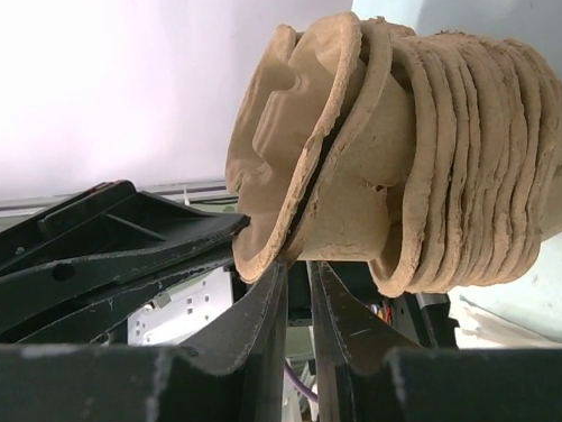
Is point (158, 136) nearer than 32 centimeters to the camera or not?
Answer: Nope
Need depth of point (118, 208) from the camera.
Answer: Approx. 22.4 centimeters
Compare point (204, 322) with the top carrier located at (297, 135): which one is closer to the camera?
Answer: The top carrier located at (297, 135)
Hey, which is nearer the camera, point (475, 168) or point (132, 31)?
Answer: Point (475, 168)
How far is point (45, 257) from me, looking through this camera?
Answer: Approx. 20.1 centimeters
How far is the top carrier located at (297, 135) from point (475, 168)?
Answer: Approx. 6.5 centimeters
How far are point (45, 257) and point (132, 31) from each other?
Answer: Approx. 39.2 centimeters
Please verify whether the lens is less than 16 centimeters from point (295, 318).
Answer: Nope
